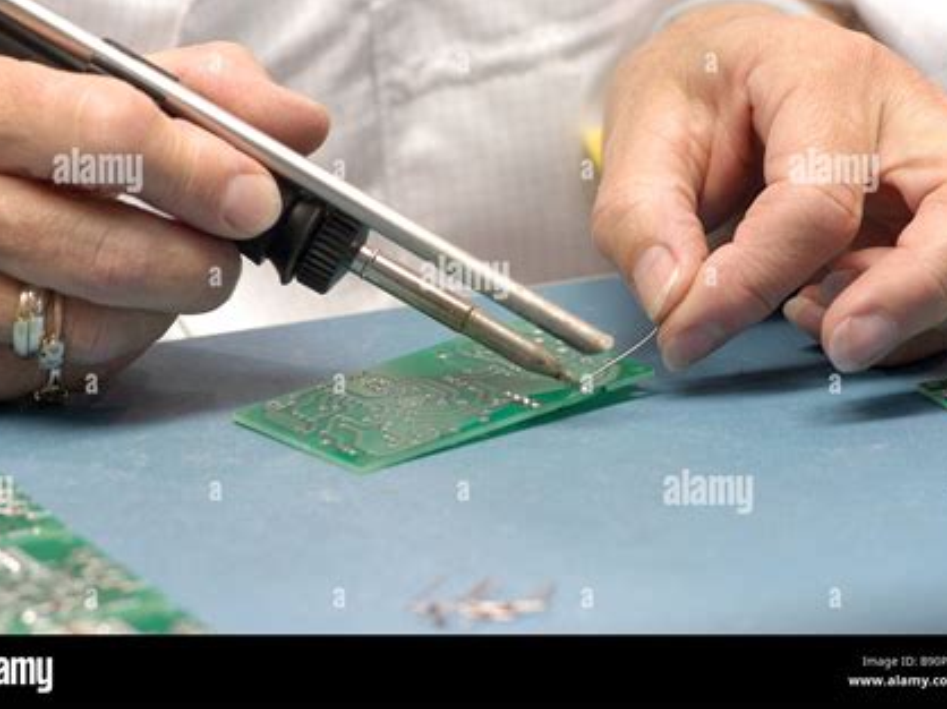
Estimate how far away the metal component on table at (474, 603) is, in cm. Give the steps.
Edges: (412, 607), (553, 596)
Physical size ≈ 2.3 cm
Apparent size = sqrt((553 - 412)^2 + (607 - 596)^2) = 141 px
Focal length ≈ 2860 px
Distance = focal length * physical size / apparent size = 2860 * 2.3 / 141 = 46.7 cm
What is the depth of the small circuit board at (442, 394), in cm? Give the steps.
Edges: (236, 420), (647, 368)
Physical size ≈ 8.1 cm
Apparent size = sqrt((647 - 236)^2 + (420 - 368)^2) = 414 px
Distance = focal length * physical size / apparent size = 2860 * 8.1 / 414 = 56.0 cm
